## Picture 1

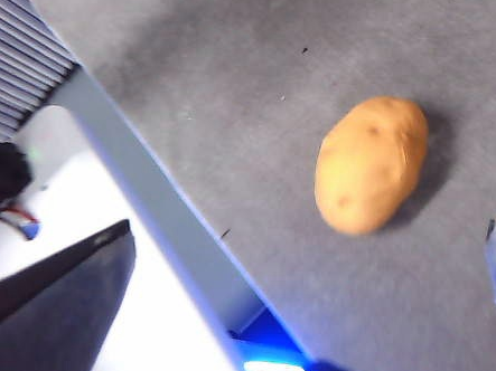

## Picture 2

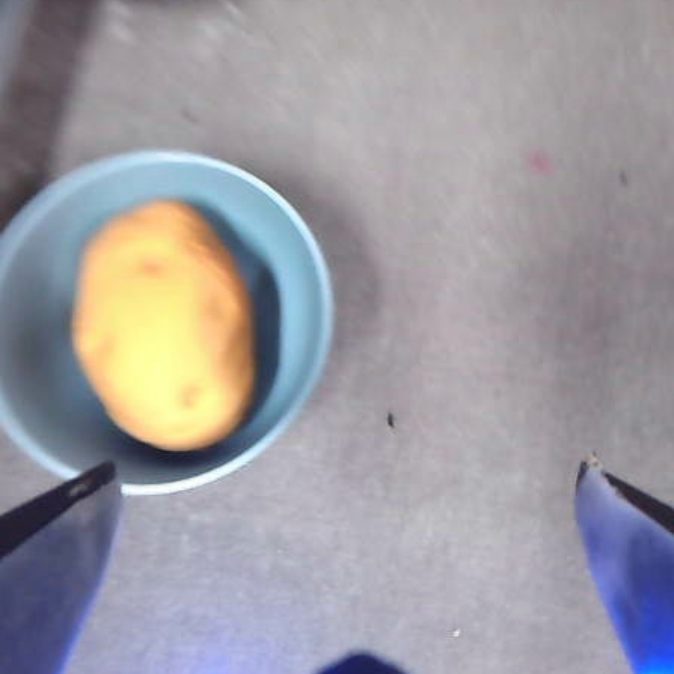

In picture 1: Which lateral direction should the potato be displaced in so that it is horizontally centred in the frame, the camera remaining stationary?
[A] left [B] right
A

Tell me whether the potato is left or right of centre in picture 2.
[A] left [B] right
A

